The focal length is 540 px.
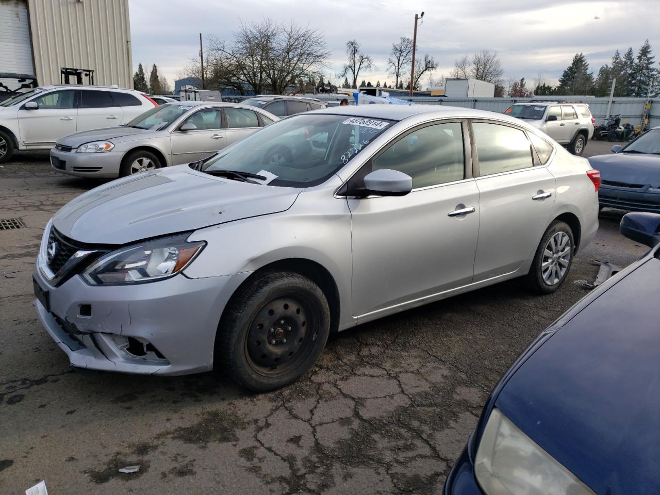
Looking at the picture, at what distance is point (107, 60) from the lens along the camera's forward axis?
1945 centimetres

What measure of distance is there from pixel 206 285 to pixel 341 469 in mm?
1109

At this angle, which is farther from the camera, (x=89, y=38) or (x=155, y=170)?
(x=89, y=38)

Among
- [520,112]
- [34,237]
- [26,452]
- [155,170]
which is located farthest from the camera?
[520,112]

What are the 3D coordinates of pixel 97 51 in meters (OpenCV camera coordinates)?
(-8.31, -7.02, 19.20)

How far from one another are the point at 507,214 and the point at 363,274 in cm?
143

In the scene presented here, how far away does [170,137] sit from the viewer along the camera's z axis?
9.02 meters

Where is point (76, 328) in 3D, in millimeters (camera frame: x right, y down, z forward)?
(-1306, 416, 2766)

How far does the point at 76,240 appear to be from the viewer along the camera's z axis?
2875 mm

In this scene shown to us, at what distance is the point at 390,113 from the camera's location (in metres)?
3.87

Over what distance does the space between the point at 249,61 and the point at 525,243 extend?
32.3 m

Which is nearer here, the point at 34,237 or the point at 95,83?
the point at 34,237

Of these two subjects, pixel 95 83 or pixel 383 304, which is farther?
pixel 95 83

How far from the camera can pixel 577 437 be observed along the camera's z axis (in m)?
1.46

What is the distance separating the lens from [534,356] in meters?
1.81

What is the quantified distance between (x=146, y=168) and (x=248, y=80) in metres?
26.9

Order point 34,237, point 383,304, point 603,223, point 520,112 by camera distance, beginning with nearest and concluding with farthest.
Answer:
point 383,304 → point 34,237 → point 603,223 → point 520,112

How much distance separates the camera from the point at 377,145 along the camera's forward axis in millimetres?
3498

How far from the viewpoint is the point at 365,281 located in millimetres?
3373

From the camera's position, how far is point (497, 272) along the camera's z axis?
4227 mm

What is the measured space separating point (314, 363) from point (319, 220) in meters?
0.90

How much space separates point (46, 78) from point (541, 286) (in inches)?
758

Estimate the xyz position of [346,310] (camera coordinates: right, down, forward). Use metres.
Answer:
(0.10, 0.39, 3.35)
